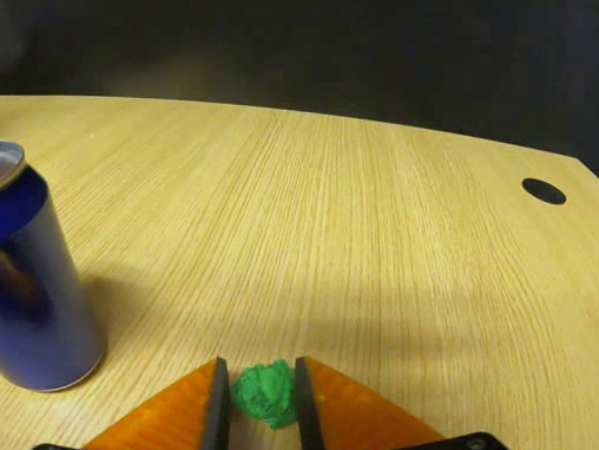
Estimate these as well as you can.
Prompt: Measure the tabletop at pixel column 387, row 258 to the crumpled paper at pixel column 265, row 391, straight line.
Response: roughly 0.137m

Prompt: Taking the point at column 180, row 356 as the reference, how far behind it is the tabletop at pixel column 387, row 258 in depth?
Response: roughly 0.078m

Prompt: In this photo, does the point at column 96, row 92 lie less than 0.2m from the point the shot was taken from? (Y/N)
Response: N

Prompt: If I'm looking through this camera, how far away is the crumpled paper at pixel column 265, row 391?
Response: roughly 0.133m

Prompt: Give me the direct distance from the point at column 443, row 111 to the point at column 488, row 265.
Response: roughly 0.264m

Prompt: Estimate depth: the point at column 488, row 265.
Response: roughly 0.244m

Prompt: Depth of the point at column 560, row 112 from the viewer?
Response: roughly 0.387m

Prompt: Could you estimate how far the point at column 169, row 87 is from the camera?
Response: roughly 0.441m

